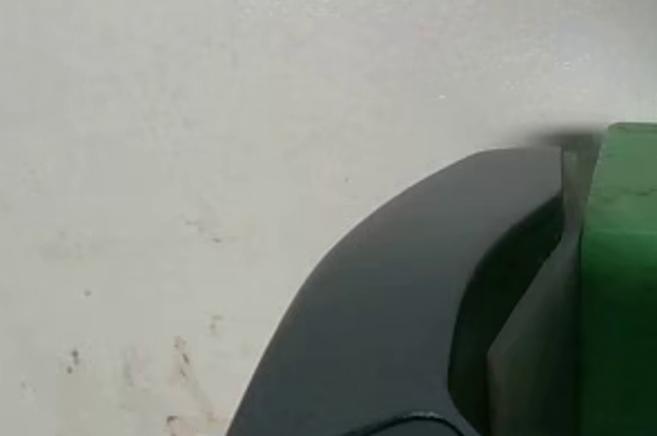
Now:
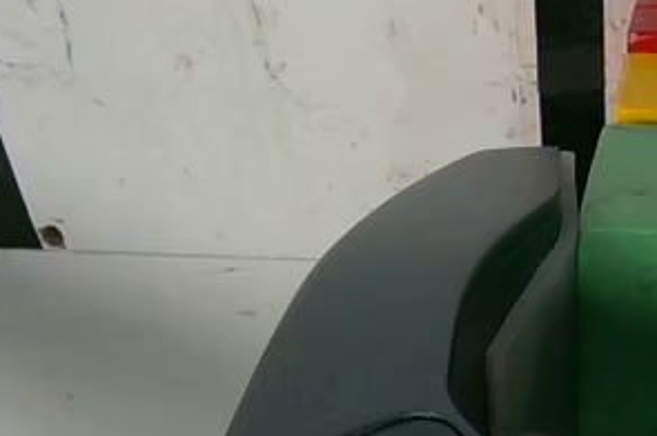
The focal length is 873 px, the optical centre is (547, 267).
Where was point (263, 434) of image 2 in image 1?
on the gripper
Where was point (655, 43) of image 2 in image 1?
out of view
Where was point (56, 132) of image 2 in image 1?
out of view
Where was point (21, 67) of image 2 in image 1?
out of view
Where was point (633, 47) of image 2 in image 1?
out of view
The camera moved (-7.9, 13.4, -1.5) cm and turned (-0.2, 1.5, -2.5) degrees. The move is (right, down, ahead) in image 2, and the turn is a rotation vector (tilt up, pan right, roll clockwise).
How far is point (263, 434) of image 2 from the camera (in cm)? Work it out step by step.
Match in image 1: it moves with the camera, so can't triangulate
Estimated depth ≈ 7.7 cm
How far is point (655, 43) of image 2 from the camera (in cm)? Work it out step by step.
Match in image 1: out of view, so can't triangulate
Estimated depth ≈ 18.8 cm
